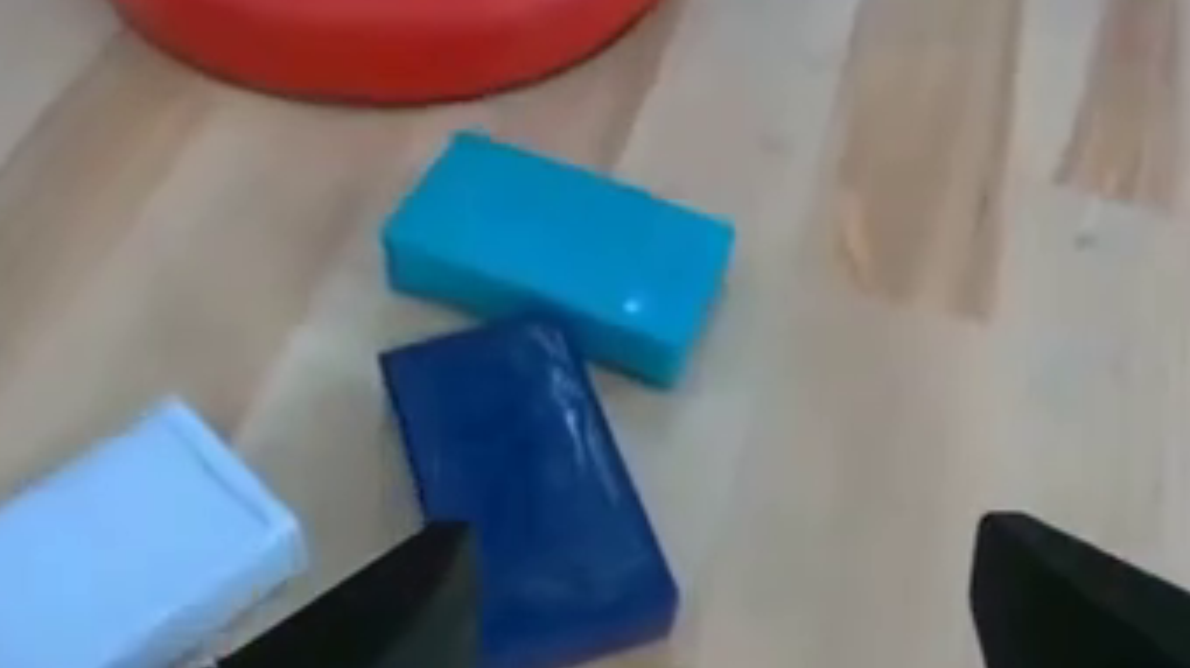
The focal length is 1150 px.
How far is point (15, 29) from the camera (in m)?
0.267
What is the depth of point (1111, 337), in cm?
24.1
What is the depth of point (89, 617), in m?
0.169
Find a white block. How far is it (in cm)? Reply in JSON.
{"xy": [110, 568], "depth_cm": 17.4}
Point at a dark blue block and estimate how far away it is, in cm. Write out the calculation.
Location: (505, 435)
Endpoints: (440, 520), (621, 465)
Span in pixels = sqrt((621 - 440)^2 + (520 - 465)^2) = 189 px
Actual span: about 3.1 cm
Distance from the camera = focal length * actual span / span in pixels = 1150 * 3.1 / 189 = 18.9 cm
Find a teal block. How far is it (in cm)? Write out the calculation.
Location: (523, 236)
Endpoints: (406, 198), (712, 310)
Span in pixels = sqrt((712 - 406)^2 + (310 - 198)^2) = 326 px
Actual span: about 6.4 cm
Distance from the camera = focal length * actual span / span in pixels = 1150 * 6.4 / 326 = 22.6 cm
